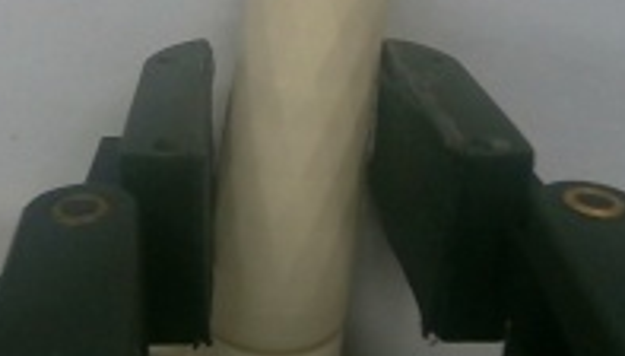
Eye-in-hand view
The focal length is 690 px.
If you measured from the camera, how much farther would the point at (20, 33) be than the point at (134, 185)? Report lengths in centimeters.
3.9 cm
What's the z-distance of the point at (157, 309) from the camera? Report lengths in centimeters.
7.3 cm
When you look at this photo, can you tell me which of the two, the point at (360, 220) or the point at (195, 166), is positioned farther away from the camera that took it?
the point at (360, 220)
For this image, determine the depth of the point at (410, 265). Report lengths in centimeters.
8.7 cm
